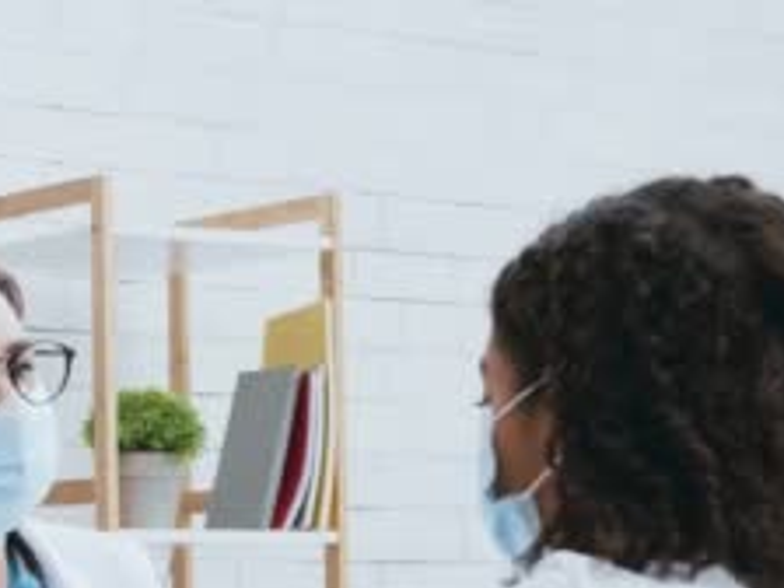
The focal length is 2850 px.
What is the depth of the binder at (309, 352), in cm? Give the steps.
Edges: (302, 304), (302, 528)
True span ≈ 29.8 cm
Span in the image = 528 − 304 = 224 px
Depth = focal length × true span ÷ span in the image = 2850 × 29.8 ÷ 224 = 379.2 cm
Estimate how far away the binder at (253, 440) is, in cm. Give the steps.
Edges: (268, 368), (238, 530)
True span ≈ 22.0 cm
Span in the image = √((268 − 238)² + (530 − 368)²) = 165 px
Depth = focal length × true span ÷ span in the image = 2850 × 22.0 ÷ 165 = 380.0 cm
